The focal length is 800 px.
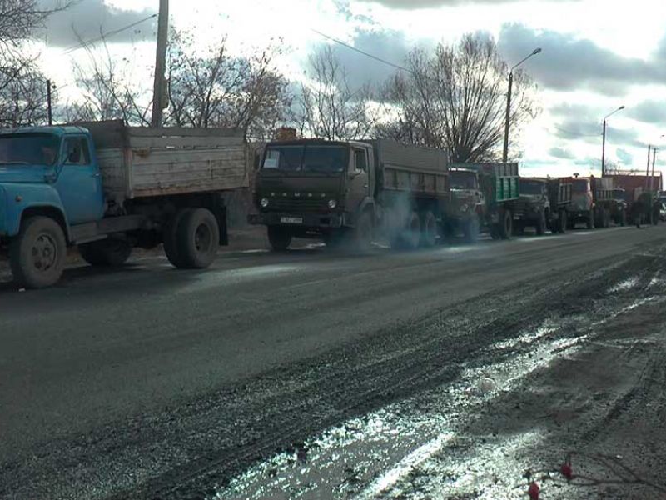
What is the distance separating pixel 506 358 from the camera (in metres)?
7.28

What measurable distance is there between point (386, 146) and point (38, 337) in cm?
1391

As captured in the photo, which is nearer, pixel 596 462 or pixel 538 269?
pixel 596 462

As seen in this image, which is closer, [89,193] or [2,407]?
[2,407]

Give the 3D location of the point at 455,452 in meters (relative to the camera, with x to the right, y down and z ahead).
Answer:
(0.73, 1.20, 4.71)

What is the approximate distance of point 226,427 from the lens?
5103 mm

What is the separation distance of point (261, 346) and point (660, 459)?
12.9 feet

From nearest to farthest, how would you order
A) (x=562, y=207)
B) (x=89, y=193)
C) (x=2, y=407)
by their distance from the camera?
(x=2, y=407), (x=89, y=193), (x=562, y=207)

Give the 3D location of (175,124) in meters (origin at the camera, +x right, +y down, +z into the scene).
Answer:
(-5.36, -4.26, 27.20)

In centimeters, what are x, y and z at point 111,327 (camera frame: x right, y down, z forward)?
(-230, 80, 830)

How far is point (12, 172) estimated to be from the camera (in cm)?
1122

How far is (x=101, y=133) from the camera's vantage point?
1275 centimetres

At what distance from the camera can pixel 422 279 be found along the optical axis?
13.1 metres

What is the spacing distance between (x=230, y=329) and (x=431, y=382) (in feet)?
8.83

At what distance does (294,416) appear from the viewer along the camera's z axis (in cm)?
540

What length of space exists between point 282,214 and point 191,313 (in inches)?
372

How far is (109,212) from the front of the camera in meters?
12.9

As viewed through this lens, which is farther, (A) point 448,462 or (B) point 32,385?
(B) point 32,385

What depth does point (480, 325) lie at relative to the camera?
8.89 meters

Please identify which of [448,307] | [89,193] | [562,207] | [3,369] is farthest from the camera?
[562,207]

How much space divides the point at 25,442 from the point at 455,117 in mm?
40951

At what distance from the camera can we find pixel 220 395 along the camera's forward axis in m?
5.85

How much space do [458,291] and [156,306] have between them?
443 centimetres
